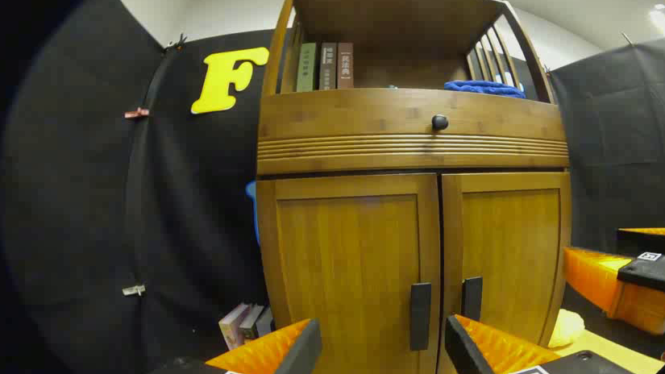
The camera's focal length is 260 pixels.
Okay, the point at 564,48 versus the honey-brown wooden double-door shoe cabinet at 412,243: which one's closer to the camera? The honey-brown wooden double-door shoe cabinet at 412,243
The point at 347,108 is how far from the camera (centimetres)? 40.3 centimetres
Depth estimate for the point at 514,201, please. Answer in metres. 0.361 metres
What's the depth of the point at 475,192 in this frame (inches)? 14.5 inches
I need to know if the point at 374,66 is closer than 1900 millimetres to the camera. Yes
